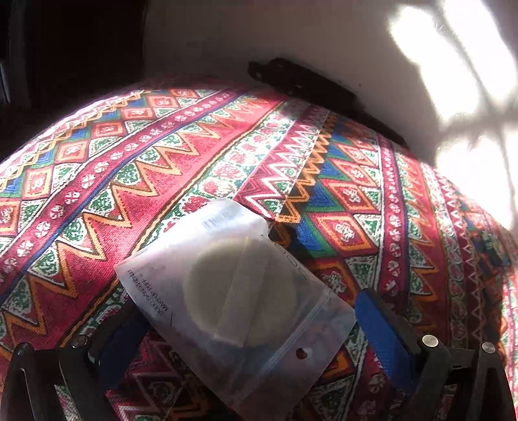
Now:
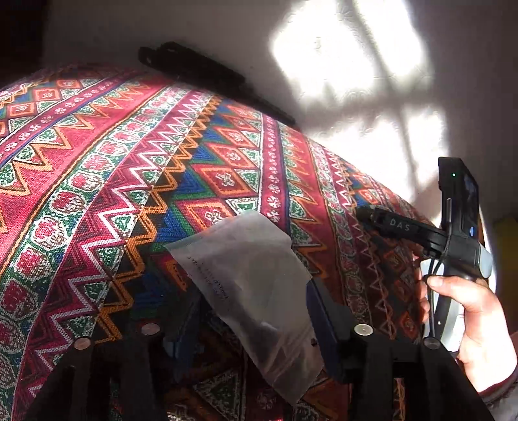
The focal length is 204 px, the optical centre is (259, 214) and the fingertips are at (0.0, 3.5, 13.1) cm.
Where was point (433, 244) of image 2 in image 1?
out of view
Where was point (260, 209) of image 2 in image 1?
[383, 227]
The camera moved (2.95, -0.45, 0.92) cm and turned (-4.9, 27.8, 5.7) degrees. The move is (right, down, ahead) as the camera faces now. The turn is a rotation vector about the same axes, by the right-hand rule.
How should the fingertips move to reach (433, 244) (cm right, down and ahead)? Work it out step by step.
Match in image 1: out of view, so can't triangulate
Estimated depth ≈ 14.1 cm
Right of the camera ≈ 16.7 cm
Down from the camera ≈ 2.9 cm
From the fingertips = (right, down, depth) − fingertips = (16.7, 2.9, 14.1) − (0.0, 3.5, 13.1) = (16.7, -0.6, 1.0) cm
Between the fingers? no
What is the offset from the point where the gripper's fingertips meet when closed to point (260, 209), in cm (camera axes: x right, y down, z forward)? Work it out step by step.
Match in image 1: (383, 227)
Lens distortion: too large to triangulate
Estimated depth ≈ 16.5 cm
Right of the camera = (x − centre x) × depth / focal length = (260 − 259) × 16.5 / 204 = 0.1 cm
Down from the camera = (y − centre y) × depth / focal length = (209 − 214) × 16.5 / 204 = -0.4 cm
From the fingertips = (right, down, depth) − fingertips = (0.1, -0.4, 16.5) − (0.0, 3.5, 13.1) = (0.1, -3.9, 3.4) cm
Between the fingers? no
